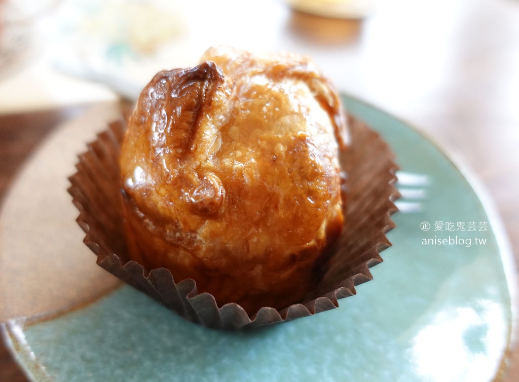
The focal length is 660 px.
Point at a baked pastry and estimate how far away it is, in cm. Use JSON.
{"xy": [236, 175], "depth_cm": 15.7}
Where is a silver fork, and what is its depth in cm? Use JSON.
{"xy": [411, 191], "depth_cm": 20.2}
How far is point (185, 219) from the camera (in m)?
0.16
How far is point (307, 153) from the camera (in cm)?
15.9
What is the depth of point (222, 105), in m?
0.16
